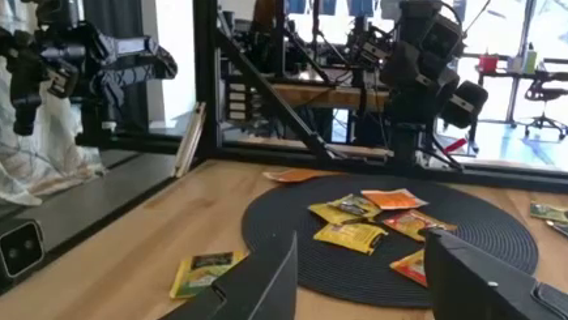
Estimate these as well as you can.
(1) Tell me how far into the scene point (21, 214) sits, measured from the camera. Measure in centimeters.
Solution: 267.5 cm
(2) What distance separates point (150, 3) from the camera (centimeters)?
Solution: 371.1 cm
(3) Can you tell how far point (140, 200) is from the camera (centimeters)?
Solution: 62.6 cm
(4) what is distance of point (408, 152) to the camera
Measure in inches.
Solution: 28.9 in
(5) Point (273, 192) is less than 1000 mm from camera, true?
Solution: yes
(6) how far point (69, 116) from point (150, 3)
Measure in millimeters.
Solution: 1241 mm
